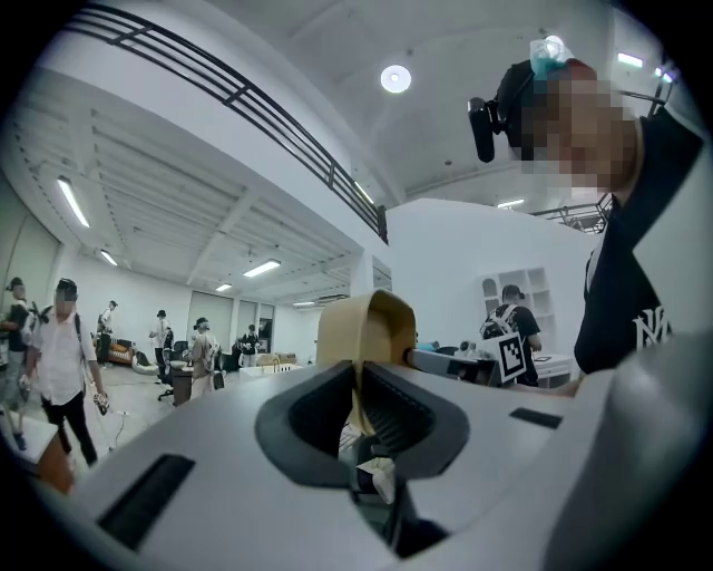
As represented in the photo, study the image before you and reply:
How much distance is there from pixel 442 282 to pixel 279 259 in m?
2.978

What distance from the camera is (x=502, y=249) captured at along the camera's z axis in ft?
6.533

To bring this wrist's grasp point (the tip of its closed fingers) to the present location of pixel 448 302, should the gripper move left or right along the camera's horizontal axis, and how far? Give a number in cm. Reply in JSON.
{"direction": "right", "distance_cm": 136.5}

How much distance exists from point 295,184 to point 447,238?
237.6 cm

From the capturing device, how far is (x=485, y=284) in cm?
194.4

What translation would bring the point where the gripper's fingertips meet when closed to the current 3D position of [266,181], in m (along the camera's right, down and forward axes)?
(-0.699, -0.840, 0.996)

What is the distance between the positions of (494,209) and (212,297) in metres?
7.815

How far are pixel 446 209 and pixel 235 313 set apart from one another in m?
6.570

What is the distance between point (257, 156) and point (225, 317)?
5.885 meters

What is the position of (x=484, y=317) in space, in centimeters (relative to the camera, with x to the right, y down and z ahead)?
(168.8, 46.1, 188.1)

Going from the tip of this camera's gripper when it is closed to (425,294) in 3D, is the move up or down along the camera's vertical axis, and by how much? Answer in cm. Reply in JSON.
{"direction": "down", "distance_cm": 14.8}

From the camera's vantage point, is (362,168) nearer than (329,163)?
No

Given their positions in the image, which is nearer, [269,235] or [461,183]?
[269,235]

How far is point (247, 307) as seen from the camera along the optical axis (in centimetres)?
534.8

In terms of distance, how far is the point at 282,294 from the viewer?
18.812 feet

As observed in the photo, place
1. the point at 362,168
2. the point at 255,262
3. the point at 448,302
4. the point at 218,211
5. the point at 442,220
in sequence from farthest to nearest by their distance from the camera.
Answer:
the point at 362,168
the point at 255,262
the point at 442,220
the point at 448,302
the point at 218,211

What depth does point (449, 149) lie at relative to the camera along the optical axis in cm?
349.1

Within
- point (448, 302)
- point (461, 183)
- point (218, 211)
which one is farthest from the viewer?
point (461, 183)

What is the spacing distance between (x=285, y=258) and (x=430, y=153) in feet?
15.006

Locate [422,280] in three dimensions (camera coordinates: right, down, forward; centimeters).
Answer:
(109.1, -3.0, 263.2)

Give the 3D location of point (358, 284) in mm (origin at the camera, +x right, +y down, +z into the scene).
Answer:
(32, 35, 2240)

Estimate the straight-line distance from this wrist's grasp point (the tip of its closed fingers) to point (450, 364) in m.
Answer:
0.158

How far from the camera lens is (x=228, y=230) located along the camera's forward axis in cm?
176.2

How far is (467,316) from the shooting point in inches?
82.59

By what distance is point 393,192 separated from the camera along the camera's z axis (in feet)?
14.407

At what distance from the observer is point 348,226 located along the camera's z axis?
2.000 m

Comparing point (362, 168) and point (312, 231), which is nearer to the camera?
point (312, 231)
